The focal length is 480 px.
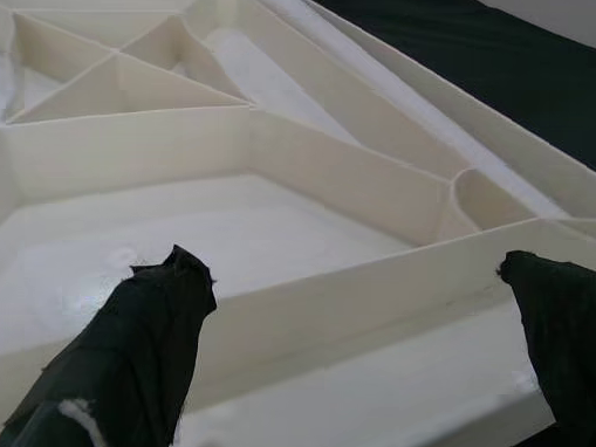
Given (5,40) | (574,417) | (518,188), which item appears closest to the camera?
(574,417)

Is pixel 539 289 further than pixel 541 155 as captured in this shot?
No

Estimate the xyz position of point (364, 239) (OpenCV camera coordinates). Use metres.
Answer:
(0.029, 0.007, 0.203)

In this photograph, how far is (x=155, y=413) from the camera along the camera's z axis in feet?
0.240

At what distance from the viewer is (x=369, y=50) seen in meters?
0.323

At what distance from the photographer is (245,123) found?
0.727 feet

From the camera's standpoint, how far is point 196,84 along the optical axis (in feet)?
0.792

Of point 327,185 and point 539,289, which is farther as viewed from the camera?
point 327,185

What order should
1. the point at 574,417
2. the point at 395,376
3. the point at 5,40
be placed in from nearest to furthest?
the point at 574,417
the point at 395,376
the point at 5,40

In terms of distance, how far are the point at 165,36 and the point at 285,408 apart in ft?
0.848

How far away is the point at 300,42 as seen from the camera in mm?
325

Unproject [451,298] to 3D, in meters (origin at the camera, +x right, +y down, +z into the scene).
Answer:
(0.055, 0.027, 0.167)

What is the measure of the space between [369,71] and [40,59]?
0.635 feet

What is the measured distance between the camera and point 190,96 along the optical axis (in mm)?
244

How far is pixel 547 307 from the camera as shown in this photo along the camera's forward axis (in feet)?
0.272

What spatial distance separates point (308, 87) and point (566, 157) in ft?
0.544

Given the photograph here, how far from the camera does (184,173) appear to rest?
8.71 inches

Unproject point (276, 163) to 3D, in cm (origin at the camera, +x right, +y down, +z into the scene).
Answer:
(-1.0, -2.9, 22.6)

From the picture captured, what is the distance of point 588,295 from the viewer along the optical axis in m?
0.072

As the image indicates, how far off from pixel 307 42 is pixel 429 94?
9.4cm

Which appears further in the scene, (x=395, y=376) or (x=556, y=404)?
(x=395, y=376)

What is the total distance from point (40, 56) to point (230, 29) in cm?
16.9

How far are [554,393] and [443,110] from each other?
0.690 ft
